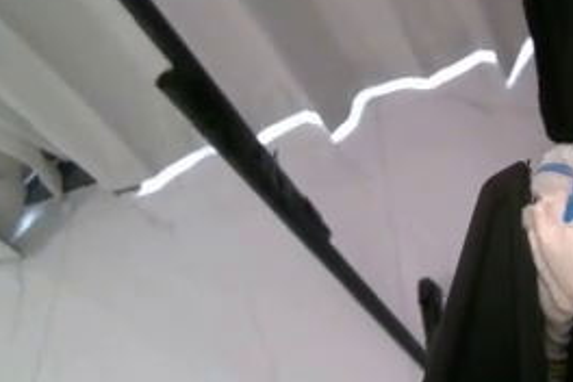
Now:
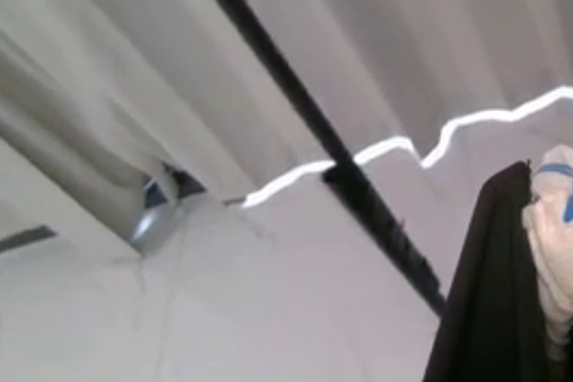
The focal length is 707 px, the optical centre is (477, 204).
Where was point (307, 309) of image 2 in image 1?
[206, 300]
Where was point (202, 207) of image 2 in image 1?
[91, 199]
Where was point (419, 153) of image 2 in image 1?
[329, 127]
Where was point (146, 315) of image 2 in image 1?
[25, 321]
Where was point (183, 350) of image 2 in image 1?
[66, 356]
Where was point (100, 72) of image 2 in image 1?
out of view
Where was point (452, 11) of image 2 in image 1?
out of view
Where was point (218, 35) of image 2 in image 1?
out of view
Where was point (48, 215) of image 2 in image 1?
out of view
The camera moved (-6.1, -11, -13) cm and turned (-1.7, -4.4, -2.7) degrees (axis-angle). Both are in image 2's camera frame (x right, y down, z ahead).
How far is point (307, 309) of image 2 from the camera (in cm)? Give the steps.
Match in image 1: (206, 300)
Lens distortion: small
With the camera's turn undone = (206, 300) rotated by (1.7, 4.4, 2.7) degrees = (264, 265)
Shift in y = 265 - 309 = -44 px
Pixels from centre = 265 - 204 = 61 px
Depth = (focal length * move down - pixels from centre * move ahead) / shift = (707 * (-11) - 61 * (-13)) / (-44) = (-7777 - (-793)) / (-44) = -6984 / (-44) = 158.7 cm
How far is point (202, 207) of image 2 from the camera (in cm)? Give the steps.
Match in image 1: (91, 199)
Lens distortion: small
With the camera's turn undone = (91, 199) rotated by (1.7, 4.4, 2.7) degrees = (160, 162)
Shift in y = 162 - 207 = -45 px
Pixels from centre = 162 - 204 = -42 px
Depth = (focal length * move down - pixels from centre * move ahead) / shift = (707 * (-11) - (-42) * (-13)) / (-45) = (-7777 - 546) / (-45) = -8323 / (-45) = 185.0 cm
